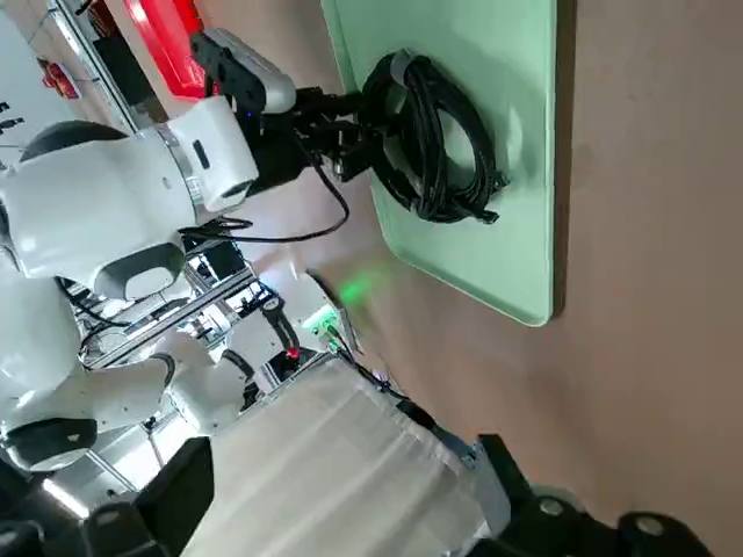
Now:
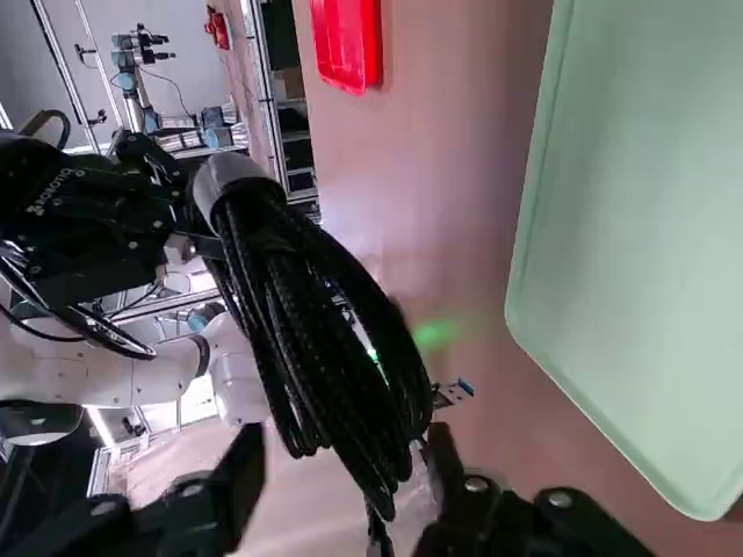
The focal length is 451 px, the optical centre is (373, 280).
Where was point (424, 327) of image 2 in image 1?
[346, 287]
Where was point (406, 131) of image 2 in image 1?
hidden
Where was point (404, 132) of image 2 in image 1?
hidden
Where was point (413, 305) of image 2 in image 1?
[332, 273]
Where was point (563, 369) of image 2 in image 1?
[439, 265]
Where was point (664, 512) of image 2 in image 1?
[531, 335]
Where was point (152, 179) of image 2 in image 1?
moved
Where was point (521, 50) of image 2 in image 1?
[314, 29]
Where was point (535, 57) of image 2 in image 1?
[325, 31]
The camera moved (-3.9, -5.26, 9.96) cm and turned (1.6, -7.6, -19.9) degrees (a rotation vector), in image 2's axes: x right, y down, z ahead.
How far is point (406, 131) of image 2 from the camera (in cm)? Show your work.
Same point in image 1: hidden, so can't triangulate
Depth ≈ 69.1 cm
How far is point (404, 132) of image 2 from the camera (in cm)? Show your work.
Same point in image 1: hidden, so can't triangulate
Depth ≈ 70.2 cm
